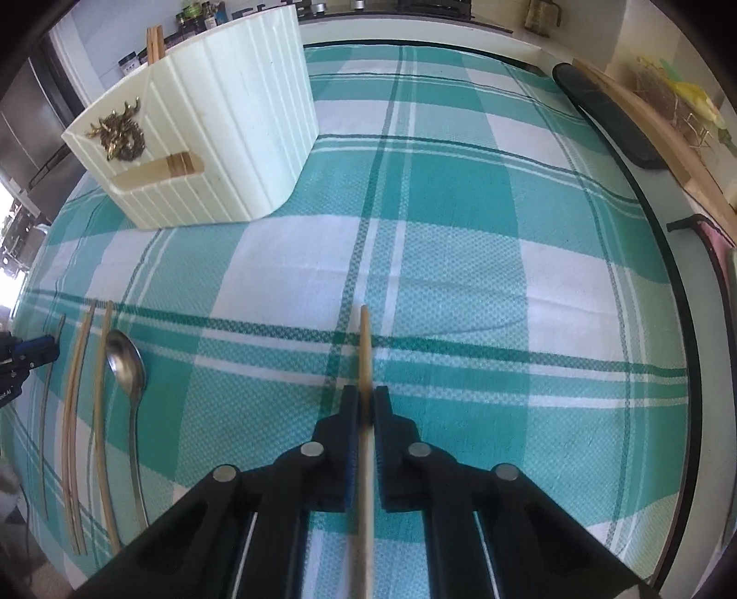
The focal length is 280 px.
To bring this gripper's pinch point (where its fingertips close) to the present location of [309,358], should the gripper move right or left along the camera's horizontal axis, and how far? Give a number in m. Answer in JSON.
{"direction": "left", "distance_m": 0.028}

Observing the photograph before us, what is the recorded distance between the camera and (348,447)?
7.9cm

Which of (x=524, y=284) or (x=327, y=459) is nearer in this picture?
(x=327, y=459)

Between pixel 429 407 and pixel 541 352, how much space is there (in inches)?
2.69

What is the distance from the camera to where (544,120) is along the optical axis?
215mm

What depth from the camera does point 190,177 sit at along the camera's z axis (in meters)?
0.129

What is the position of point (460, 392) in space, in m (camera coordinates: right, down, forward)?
(0.045, 0.034, 0.125)

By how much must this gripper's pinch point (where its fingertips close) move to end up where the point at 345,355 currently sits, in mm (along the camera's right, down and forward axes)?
(-10, -19, 6)

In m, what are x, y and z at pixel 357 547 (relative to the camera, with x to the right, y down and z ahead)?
(-0.003, 0.107, 0.100)

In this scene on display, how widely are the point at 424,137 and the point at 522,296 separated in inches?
6.07

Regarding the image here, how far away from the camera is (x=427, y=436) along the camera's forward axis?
11.9 cm

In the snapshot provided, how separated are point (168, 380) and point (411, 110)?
0.973ft

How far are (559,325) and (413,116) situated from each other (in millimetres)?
217

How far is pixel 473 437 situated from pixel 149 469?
18.2cm

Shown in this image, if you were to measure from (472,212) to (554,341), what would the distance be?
0.094 metres

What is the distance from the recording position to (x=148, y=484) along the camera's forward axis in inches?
4.34

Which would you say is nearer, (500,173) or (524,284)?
(524,284)

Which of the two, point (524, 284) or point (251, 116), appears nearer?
point (251, 116)

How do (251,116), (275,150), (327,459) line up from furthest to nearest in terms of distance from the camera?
(275,150), (251,116), (327,459)

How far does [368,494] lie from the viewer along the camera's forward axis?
0.343 feet

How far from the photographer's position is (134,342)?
145mm

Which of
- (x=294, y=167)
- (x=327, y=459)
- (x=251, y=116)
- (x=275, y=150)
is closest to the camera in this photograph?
(x=327, y=459)

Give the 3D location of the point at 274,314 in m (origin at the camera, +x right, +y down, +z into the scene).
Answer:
(-0.048, -0.002, 0.146)

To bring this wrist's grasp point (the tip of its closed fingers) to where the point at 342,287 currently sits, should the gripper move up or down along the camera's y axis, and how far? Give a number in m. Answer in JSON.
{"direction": "up", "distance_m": 0.053}

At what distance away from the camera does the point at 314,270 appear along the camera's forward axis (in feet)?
0.505

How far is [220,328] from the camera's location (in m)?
0.145

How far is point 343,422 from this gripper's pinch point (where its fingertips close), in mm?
39
